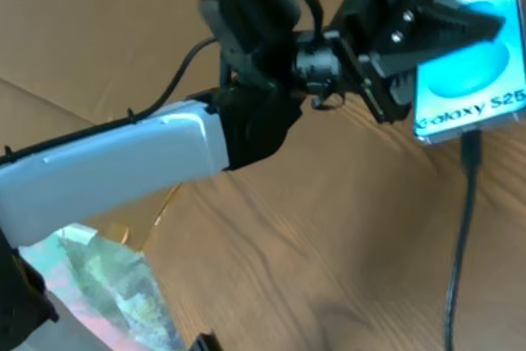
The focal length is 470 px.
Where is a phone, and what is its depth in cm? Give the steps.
Pixel: (471, 81)
Edges: (420, 65), (525, 52)
Apparent span = √((525 − 420)² + (65 − 52)²) = 106 px
Actual span ≈ 6.5 cm
Distance = focal length × actual span / apparent span = 470 × 6.5 / 106 = 28.8 cm
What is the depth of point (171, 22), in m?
0.816
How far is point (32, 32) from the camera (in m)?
0.735
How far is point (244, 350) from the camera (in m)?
0.674
